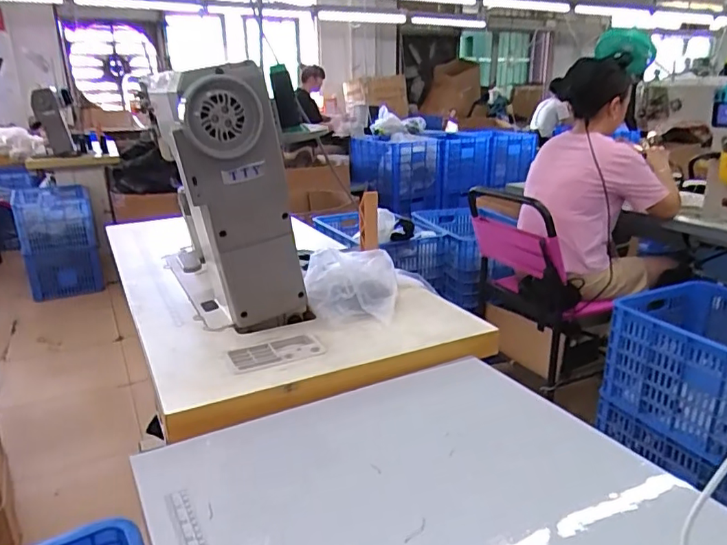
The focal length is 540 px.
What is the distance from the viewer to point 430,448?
651mm

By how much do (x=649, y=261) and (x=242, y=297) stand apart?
5.252ft

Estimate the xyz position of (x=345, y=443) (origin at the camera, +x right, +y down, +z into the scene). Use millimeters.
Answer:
(-23, 214, 670)

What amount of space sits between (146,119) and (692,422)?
1.539 m

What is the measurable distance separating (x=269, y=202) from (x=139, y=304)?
1.306 feet

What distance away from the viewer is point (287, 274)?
0.937 m

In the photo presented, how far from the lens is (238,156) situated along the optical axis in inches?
31.64

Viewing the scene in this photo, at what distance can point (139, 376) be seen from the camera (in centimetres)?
229.1

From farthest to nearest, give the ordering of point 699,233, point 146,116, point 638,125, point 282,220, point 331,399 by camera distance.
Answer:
point 638,125, point 699,233, point 146,116, point 282,220, point 331,399

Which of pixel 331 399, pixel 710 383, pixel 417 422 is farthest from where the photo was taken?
pixel 710 383

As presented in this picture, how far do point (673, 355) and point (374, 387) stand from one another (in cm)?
103.5

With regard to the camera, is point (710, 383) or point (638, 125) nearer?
point (710, 383)

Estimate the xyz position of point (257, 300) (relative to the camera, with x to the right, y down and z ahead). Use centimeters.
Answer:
(-18.9, 5.1, 95.9)

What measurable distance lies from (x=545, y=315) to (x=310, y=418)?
1261mm

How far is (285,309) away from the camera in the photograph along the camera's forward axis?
95.3cm

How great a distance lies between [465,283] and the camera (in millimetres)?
2361

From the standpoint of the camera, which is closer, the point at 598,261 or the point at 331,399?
the point at 331,399

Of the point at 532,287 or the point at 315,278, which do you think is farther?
the point at 532,287

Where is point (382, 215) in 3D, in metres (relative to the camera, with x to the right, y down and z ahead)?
(0.076, -0.233, 2.231)

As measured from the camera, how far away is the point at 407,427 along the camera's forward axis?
686mm

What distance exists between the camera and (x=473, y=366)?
2.932ft

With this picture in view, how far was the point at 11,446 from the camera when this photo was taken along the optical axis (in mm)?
1965

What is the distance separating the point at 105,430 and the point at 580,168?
199.0 centimetres
